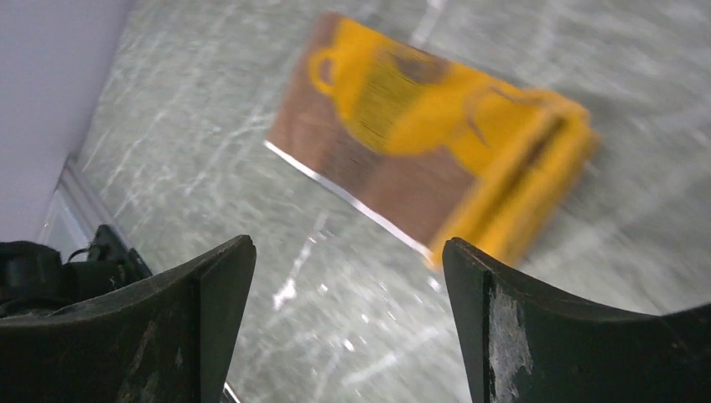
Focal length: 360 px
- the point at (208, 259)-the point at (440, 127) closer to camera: point at (208, 259)
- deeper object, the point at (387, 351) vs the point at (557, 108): point at (387, 351)
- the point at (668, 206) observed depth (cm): 21
